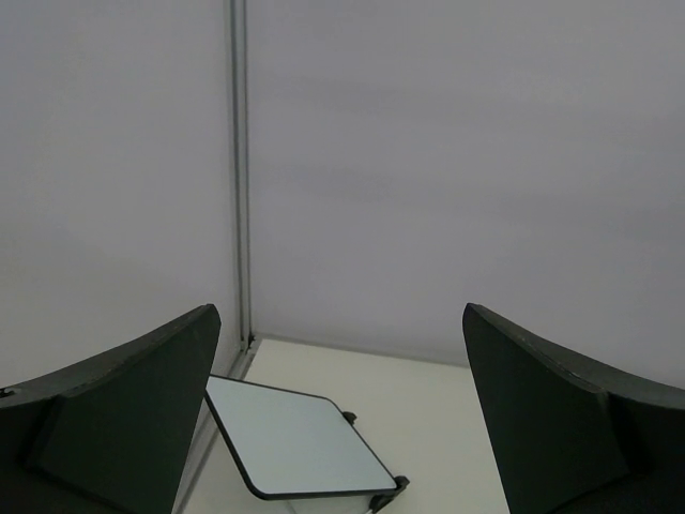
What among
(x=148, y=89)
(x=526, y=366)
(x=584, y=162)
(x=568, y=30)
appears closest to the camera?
(x=526, y=366)

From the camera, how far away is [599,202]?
0.779 meters

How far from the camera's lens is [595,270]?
842 mm

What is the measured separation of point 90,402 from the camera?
0.076 m

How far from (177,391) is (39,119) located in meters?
0.342

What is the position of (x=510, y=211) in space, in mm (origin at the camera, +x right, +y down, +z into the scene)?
(314, -100, 804)

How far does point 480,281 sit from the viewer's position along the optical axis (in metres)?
0.879

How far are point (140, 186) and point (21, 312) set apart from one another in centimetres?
20.2

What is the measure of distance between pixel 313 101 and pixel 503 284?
52.8cm

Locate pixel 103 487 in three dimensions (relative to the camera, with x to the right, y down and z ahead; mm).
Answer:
(-47, 43, 80)

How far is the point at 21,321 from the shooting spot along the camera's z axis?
1.157 ft

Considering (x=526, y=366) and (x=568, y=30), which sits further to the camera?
(x=568, y=30)

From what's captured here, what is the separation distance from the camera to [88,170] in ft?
1.331

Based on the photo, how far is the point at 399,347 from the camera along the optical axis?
977 millimetres

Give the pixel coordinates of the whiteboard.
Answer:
(294, 448)

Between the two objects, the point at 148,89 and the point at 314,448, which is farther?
the point at 314,448

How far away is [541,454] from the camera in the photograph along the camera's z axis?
0.092 m

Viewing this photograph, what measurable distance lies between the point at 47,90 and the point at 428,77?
1.847 ft
